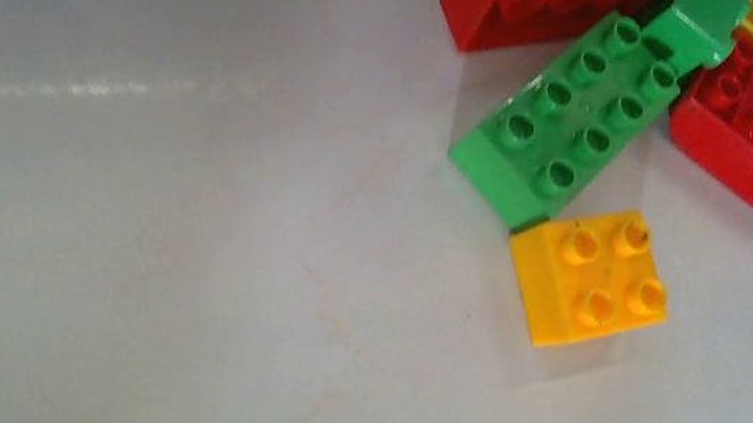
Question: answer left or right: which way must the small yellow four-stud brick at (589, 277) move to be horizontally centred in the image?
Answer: left

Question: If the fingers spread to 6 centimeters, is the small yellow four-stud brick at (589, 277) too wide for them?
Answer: no

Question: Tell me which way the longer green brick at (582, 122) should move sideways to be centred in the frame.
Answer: left

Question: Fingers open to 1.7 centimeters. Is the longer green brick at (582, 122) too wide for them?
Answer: yes

